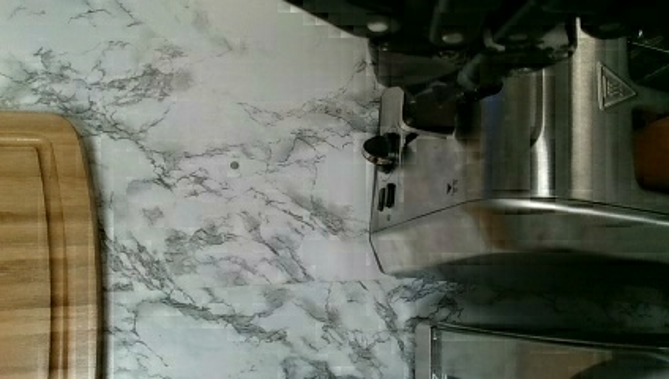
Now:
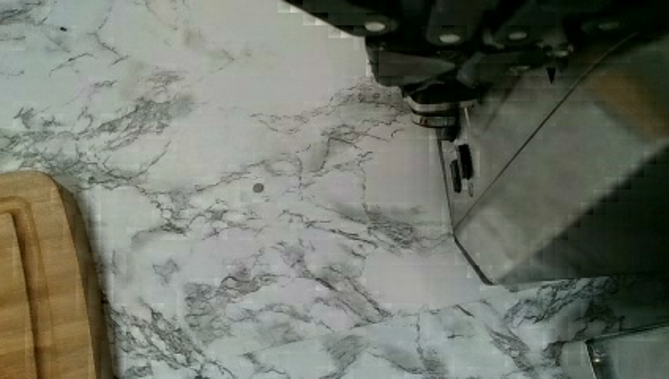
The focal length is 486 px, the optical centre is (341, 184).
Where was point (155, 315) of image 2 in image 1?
[140, 247]
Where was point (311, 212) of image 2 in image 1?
[271, 193]
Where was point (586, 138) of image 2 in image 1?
[457, 230]
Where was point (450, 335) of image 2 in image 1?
[349, 299]
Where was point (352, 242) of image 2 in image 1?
[297, 222]
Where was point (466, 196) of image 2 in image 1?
[384, 218]
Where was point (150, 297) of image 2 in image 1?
[138, 233]
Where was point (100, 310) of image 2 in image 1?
[97, 236]
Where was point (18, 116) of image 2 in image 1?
[37, 54]
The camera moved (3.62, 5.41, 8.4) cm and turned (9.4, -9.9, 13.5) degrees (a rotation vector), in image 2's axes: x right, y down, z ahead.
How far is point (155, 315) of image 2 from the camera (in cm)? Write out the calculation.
Same point in image 1: (140, 247)
Lens distortion: small
Corrected for the turn = (140, 247) rotated by (-9.4, 9.9, -13.5) degrees = (255, 360)
Shift in x = 255 - 155 = 100 px
Pixels from centre = 255 - 341 = -86 px
Depth = (focal length · move right - pixels from centre · move ahead) / shift = (486 · 3.62 - (-86) · 8.4) / 100 = (1759.32 - (-722.4)) / 100 = 2481.72 / 100 = 24.8 cm
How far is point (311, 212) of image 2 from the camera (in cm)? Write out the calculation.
Same point in image 1: (271, 193)
Lens distortion: small
Corrected for the turn = (271, 193) rotated by (-9.4, 9.9, -13.5) degrees = (368, 279)
Shift in y = 279 - 212 = 67 px
Pixels from centre = 279 - 184 = 95 px
Depth = (focal length · move down - pixels from centre · move ahead) / shift = (486 · 5.41 - 95 · 8.4) / 67 = (2629.26 - 798) / 67 = 1831.26 / 67 = 27.3 cm
